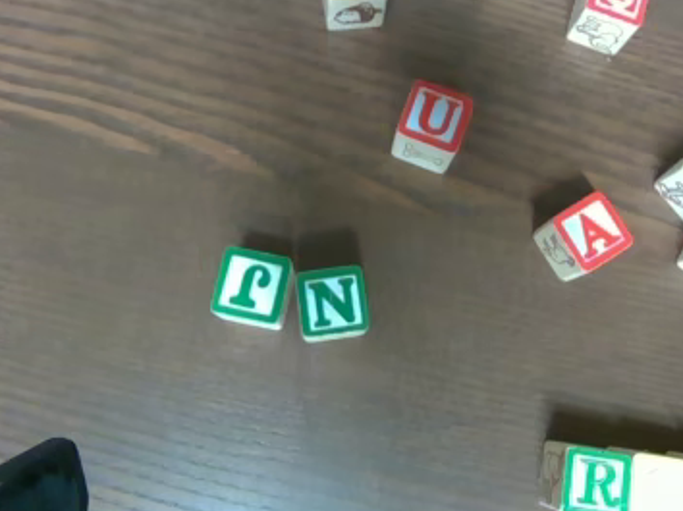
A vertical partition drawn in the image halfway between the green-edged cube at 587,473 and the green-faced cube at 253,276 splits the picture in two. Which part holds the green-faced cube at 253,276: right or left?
left
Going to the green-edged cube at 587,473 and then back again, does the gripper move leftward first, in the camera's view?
no
